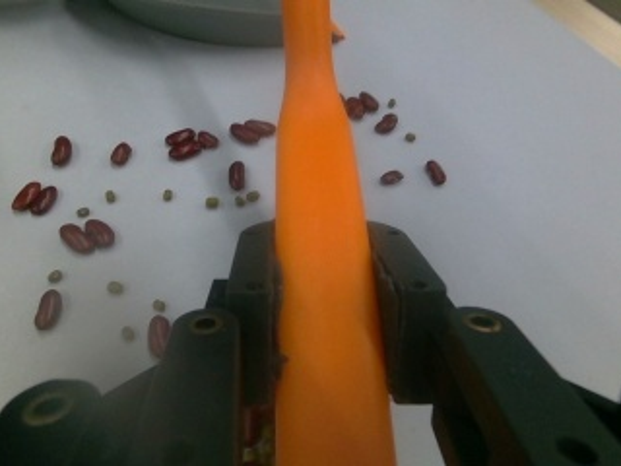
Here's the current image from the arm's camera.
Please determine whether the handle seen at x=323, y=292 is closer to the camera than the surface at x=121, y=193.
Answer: Yes.
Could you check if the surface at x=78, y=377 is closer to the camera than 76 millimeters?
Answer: No.
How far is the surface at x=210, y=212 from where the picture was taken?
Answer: Approx. 18.2 centimeters.
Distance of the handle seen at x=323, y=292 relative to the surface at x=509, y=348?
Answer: Approx. 3.3 centimeters.
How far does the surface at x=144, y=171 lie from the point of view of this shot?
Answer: Approx. 18.8 centimeters.
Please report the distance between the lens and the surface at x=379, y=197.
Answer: Approx. 20.1 centimeters.
